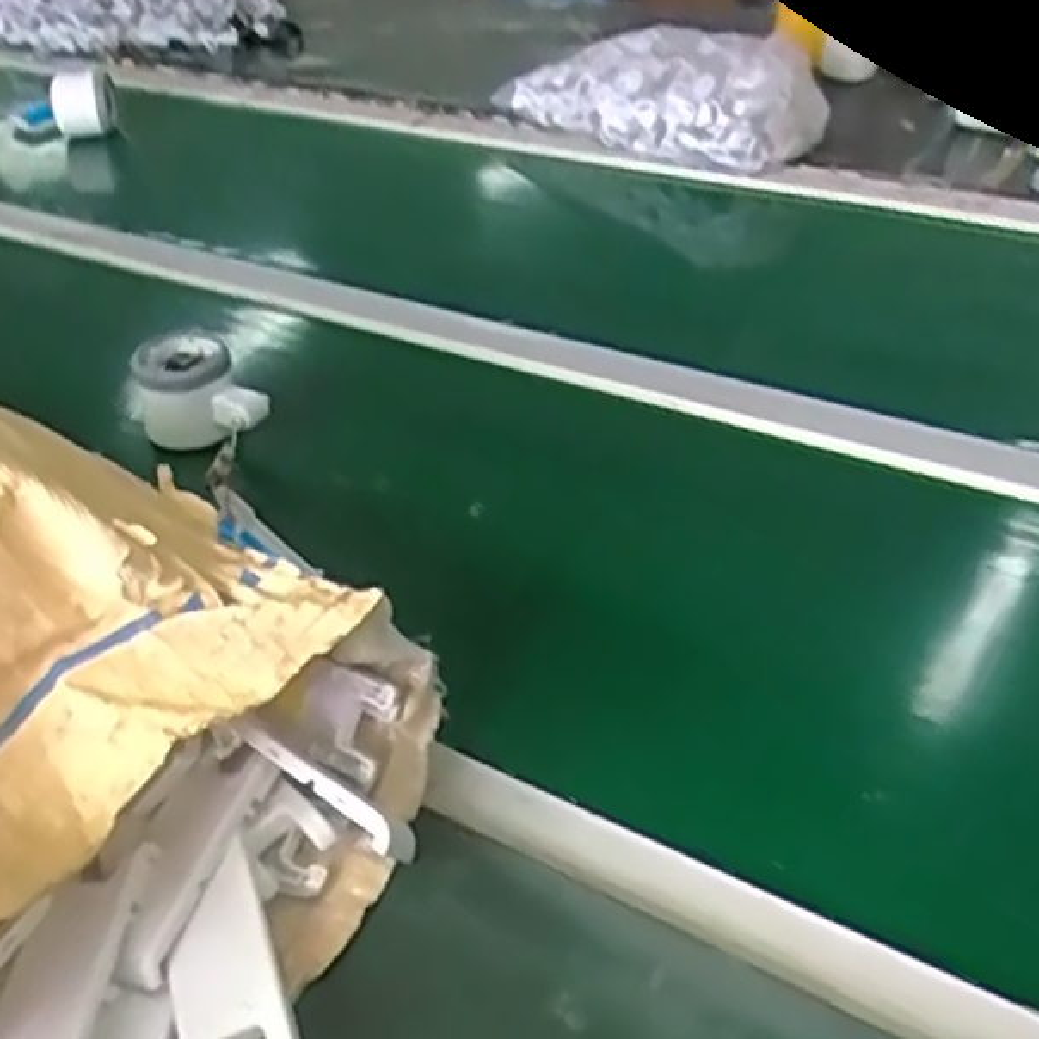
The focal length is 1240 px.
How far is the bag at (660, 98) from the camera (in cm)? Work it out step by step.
Endpoints: (500, 88), (828, 124)
True span ≈ 28.9 cm
Apparent span = √((828 - 500)² + (124 - 88)²) = 330 px
Depth = focal length · true span / apparent span = 1240 · 28.9 / 330 = 108.6 cm
